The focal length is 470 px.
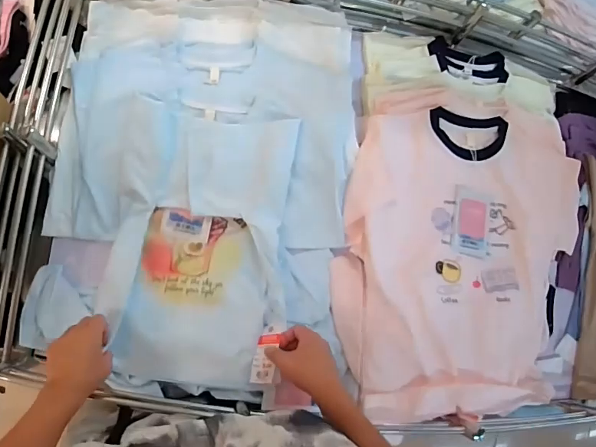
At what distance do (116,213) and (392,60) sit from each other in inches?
22.70

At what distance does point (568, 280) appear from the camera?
0.895 m

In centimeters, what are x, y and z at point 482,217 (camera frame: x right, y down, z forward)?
(34.9, -0.9, 82.6)

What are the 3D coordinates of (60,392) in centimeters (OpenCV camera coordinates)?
(-27.3, 21.0, 48.8)

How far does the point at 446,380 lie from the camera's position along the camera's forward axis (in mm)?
713

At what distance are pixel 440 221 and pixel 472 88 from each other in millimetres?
278

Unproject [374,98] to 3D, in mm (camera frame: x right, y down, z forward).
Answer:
(146, -217, 819)

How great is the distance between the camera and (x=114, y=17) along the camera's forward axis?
75.6cm

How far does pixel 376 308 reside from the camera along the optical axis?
74.0 cm

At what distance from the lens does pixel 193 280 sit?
70.0 centimetres

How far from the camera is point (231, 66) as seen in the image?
2.537 feet

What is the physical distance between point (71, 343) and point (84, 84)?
43.9 cm

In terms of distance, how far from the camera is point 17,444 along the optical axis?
1.422 feet

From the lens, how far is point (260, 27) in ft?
2.635

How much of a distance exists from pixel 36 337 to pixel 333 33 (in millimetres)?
748

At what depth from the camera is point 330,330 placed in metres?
0.753
